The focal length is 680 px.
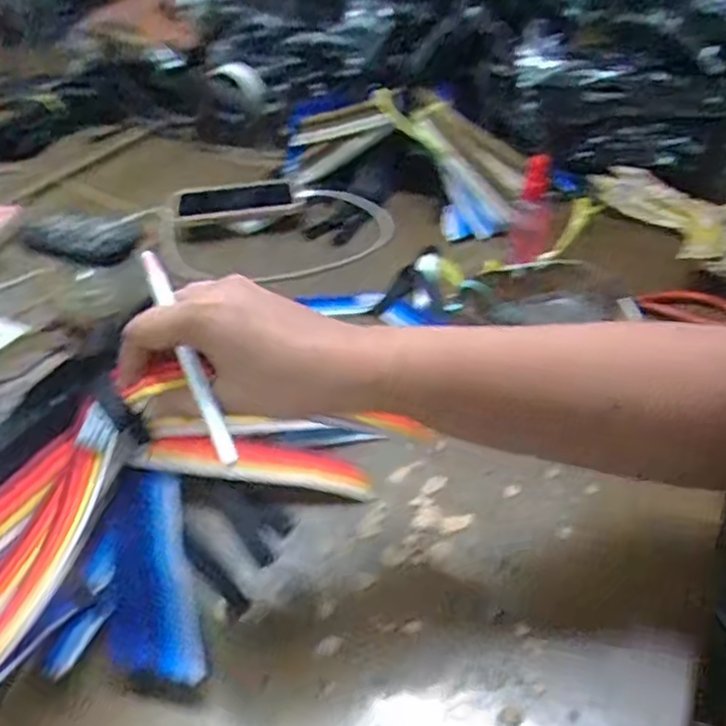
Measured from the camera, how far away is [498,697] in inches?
14.35

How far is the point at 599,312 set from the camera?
62.3 cm

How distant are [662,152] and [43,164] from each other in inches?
35.75

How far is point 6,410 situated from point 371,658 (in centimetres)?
33.3

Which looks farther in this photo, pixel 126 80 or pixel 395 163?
pixel 126 80

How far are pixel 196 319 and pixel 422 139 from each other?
529mm

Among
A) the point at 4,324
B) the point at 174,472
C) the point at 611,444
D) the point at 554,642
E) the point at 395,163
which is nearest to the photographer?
the point at 611,444

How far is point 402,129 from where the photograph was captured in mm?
769

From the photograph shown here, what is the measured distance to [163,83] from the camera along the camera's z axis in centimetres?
100.4

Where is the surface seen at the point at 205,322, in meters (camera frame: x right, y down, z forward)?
(-0.074, -0.019, 0.317)

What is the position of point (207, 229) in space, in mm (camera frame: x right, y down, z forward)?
(-180, -154, 781)

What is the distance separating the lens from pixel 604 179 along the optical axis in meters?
0.772

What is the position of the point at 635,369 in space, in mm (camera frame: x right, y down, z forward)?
(134, 3, 333)

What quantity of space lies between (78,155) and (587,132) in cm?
77.2

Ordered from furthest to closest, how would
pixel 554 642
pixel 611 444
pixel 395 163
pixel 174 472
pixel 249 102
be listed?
pixel 249 102
pixel 395 163
pixel 174 472
pixel 554 642
pixel 611 444

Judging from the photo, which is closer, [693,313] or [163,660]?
[163,660]

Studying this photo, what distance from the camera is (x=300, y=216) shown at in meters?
0.783

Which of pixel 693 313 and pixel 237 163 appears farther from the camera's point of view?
pixel 237 163

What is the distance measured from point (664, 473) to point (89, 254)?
1.450 ft

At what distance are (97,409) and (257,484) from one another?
0.135 m

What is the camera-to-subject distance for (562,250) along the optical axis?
2.330 feet

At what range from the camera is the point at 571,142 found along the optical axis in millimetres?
817

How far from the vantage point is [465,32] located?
801mm
